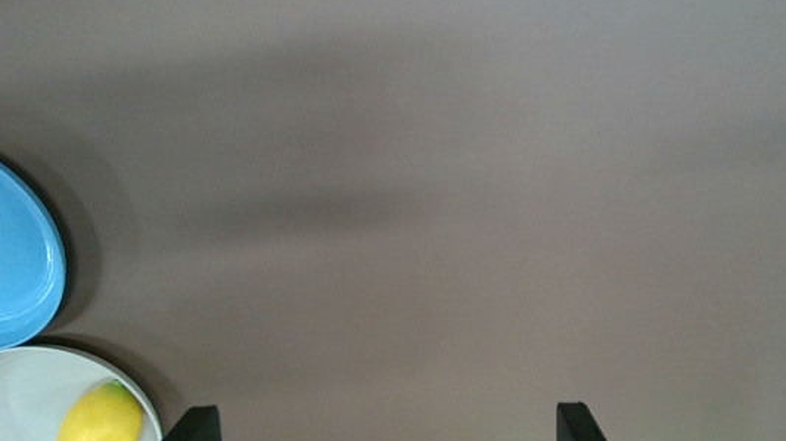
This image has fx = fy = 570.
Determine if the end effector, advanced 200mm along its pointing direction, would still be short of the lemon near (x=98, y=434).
yes
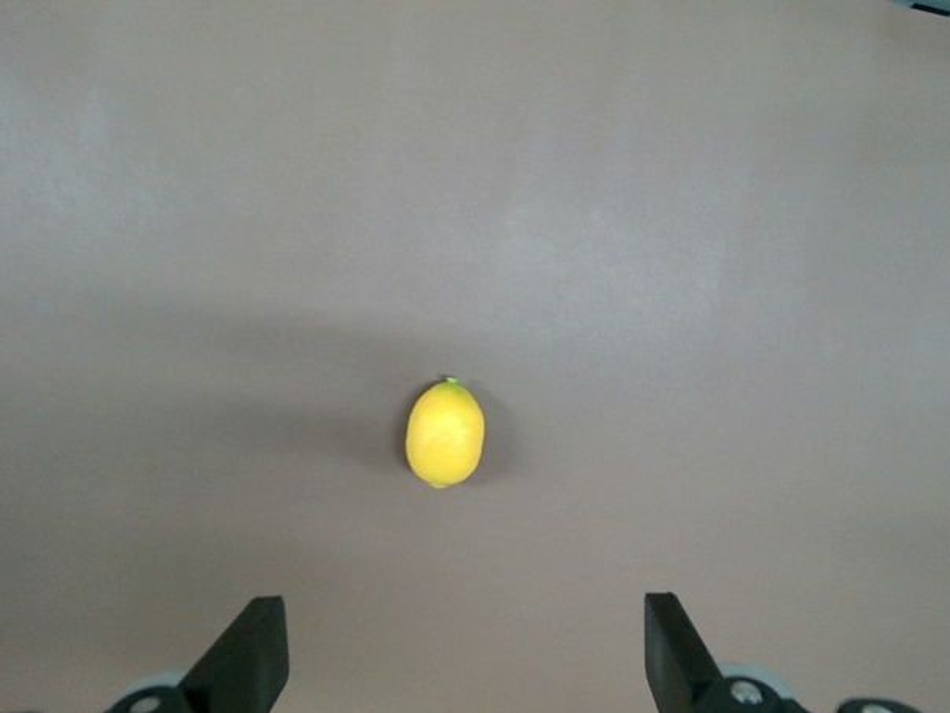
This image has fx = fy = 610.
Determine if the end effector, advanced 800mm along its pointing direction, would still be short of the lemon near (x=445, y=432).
no
